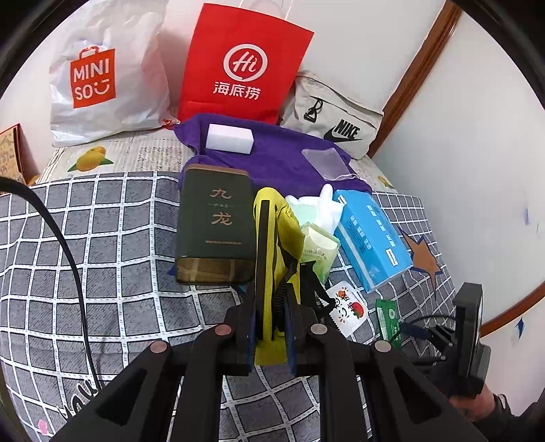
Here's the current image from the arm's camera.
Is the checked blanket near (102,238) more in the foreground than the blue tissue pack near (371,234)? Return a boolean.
True
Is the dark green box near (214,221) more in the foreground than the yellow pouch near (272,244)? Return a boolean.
False
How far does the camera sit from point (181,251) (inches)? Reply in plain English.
Looking through the camera, point (181,251) is about 6.2 inches away.
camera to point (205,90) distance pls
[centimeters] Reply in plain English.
The depth of point (205,90) is 33.1 centimeters.
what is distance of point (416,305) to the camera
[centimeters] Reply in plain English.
Point (416,305) lies at roughly 29.4 centimeters from the camera.
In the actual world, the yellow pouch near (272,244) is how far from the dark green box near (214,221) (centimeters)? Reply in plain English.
The vector from the yellow pouch near (272,244) to the dark green box near (214,221) has a length of 9.2 centimeters.
